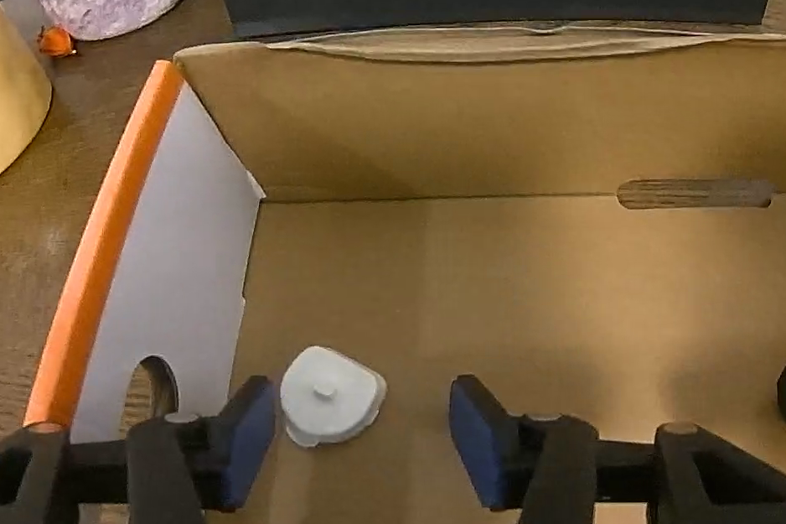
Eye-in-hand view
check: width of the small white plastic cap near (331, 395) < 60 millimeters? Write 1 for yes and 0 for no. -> 1
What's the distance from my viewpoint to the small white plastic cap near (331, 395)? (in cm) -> 17.4 centimeters.
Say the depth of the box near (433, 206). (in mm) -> 213 millimeters.
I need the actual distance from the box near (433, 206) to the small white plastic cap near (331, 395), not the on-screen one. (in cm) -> 7.5 centimeters.
